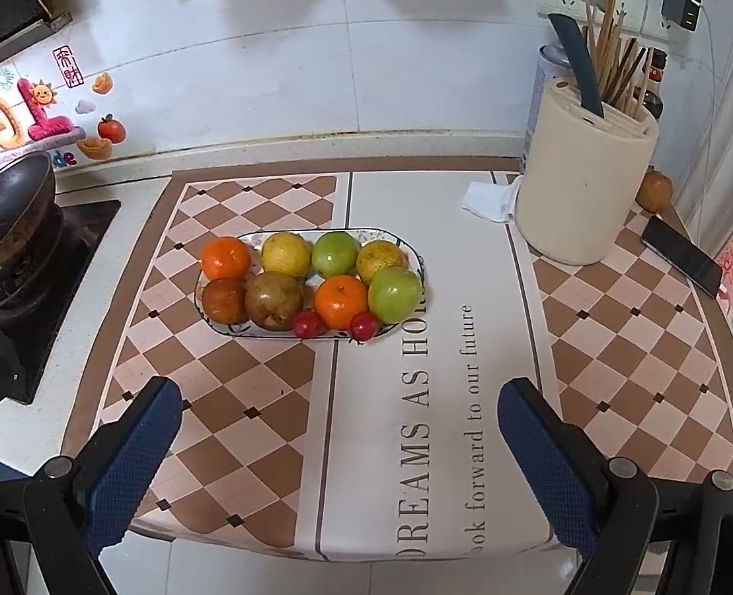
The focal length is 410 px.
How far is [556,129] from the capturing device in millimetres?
386

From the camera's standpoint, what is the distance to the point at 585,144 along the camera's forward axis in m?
0.364

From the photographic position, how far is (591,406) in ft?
1.273

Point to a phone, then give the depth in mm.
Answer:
[681, 258], 475 mm

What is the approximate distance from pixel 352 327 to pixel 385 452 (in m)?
0.130

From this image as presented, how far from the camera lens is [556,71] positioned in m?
0.422

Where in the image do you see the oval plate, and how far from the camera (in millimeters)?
[410,251], 490 millimeters

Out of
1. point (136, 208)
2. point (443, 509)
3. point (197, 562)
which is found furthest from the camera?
point (197, 562)

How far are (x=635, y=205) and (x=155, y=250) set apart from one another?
0.764 metres

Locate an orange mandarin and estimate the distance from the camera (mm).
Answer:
(341, 300), 421 mm

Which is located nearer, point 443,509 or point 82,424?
point 443,509

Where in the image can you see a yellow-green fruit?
[379, 258]

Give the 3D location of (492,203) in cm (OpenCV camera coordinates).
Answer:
(18.0, -13.0, 54.9)

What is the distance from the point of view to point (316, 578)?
0.911 metres

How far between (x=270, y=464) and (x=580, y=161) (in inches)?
17.84

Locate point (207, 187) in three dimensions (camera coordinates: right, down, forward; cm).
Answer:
(-26.5, -18.3, 62.8)

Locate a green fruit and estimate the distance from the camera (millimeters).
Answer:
(333,253), 458 millimeters

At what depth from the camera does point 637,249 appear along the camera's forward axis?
1.641ft

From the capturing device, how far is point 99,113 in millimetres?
547

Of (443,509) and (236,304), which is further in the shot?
(236,304)

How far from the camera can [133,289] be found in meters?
0.514

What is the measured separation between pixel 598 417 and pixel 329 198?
46.5 centimetres

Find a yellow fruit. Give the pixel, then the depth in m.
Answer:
[284,253], 0.452 m
